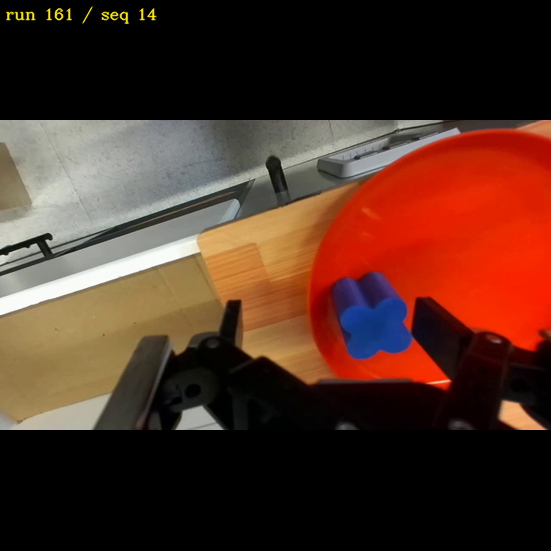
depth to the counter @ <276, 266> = 20.9 cm
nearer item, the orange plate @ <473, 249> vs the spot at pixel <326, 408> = the spot at pixel <326, 408>
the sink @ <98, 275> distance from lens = 22.8 cm
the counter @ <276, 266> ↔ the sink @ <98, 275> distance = 12.9 cm
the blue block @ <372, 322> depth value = 17.4 cm
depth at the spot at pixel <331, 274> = 19.6 cm
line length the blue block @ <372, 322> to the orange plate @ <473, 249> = 8.3 cm
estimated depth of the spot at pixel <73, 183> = 75.4 cm
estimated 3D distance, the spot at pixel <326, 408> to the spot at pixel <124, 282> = 28.2 cm
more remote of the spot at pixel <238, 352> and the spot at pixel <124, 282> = the spot at pixel <124, 282>
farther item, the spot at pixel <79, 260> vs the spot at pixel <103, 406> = the spot at pixel <103, 406>
